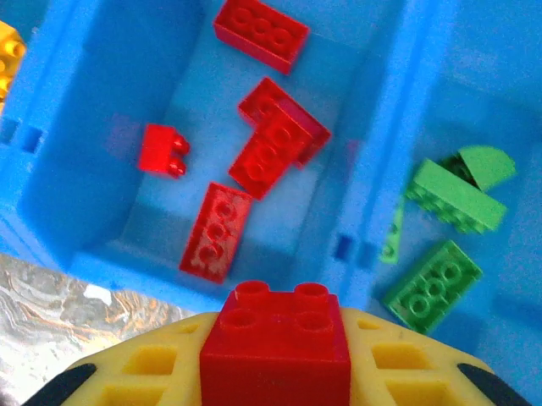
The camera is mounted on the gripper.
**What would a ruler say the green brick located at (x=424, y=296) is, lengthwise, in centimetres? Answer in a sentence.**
I make the green brick located at (x=424, y=296) about 6.3 cm.

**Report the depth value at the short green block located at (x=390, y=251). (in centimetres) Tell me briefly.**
22.8 cm from the camera.

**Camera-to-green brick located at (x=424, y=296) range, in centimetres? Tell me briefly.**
Close to 22.7 cm.

